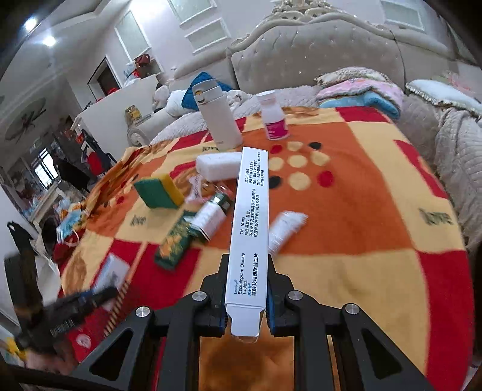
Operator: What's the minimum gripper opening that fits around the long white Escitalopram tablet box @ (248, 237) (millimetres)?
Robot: Probably around 20 millimetres.
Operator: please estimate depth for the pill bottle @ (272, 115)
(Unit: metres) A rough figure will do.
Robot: It's roughly 0.34 metres from the lens.
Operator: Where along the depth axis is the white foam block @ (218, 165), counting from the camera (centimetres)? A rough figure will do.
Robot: The depth is 26 centimetres.
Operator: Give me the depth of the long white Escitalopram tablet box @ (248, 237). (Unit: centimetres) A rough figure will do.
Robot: It's 10 centimetres away.
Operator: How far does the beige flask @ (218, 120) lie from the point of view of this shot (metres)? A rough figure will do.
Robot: That's 0.37 metres.
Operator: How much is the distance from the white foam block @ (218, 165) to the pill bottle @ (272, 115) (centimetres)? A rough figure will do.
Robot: Estimated: 18 centimetres.
